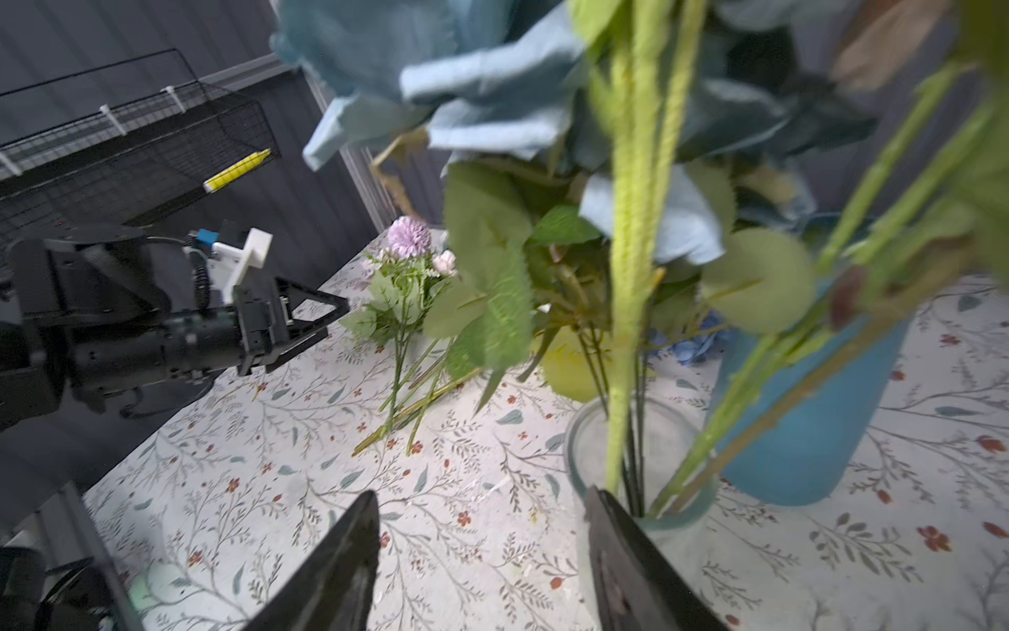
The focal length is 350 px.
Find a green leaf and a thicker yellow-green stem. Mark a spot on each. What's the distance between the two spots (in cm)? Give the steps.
Green leaf: pixel (562, 229), depth: about 11.1 cm
Thicker yellow-green stem: pixel (856, 202), depth: about 10.4 cm
Difference across the image: about 8.6 cm
Depth difference = 11.1 - 10.4 = 0.7 cm
Distance = sqrt(difference across the image^2 + depth difference^2) = sqrt(8.6^2 + 0.7^2) = 8.6 cm
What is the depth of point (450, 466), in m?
0.405
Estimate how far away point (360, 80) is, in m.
0.087
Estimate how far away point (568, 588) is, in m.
0.298
